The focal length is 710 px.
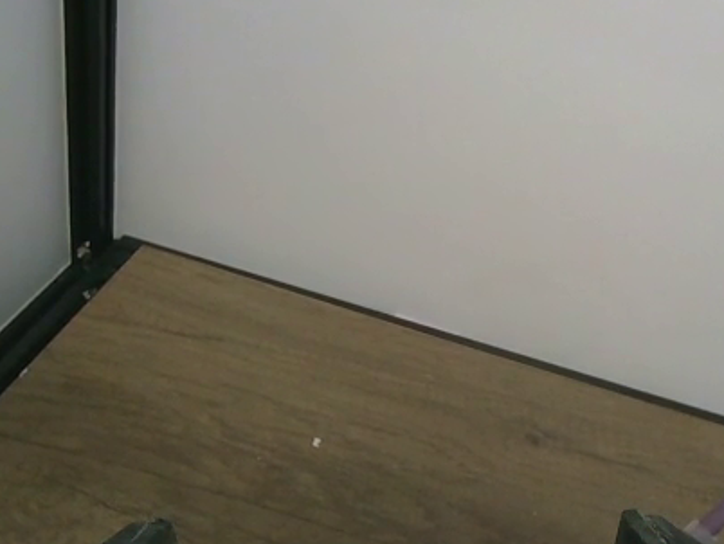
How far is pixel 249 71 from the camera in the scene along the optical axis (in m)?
0.59

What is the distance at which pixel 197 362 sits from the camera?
1.809 ft

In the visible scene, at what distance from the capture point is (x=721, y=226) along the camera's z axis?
569 mm

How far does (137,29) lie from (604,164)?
0.39 meters

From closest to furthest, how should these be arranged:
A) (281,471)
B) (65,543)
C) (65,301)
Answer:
(65,543), (281,471), (65,301)

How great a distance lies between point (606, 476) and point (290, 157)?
37.1cm

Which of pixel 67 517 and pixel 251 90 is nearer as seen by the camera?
pixel 67 517

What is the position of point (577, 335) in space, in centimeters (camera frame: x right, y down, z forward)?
(20.2, 6.0, 65.3)

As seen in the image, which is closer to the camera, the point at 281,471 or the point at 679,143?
the point at 281,471

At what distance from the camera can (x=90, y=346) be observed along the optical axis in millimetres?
542

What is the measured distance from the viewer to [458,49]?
54.2 centimetres

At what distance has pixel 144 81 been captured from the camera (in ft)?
2.00

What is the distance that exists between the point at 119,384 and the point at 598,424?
0.39 meters

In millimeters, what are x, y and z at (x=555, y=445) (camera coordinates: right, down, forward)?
(157, 141, 559)

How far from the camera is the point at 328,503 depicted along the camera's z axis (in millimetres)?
469

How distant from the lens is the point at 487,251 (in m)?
0.63

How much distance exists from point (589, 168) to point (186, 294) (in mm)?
355

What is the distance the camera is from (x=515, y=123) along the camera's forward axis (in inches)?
22.10

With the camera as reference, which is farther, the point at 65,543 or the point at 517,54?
the point at 517,54

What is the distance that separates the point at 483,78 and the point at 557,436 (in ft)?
0.96

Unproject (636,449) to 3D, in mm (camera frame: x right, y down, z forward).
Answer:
(231, 149, 575)

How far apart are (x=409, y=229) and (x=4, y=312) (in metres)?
0.35

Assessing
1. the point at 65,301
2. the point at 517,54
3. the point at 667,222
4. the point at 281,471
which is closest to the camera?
the point at 281,471
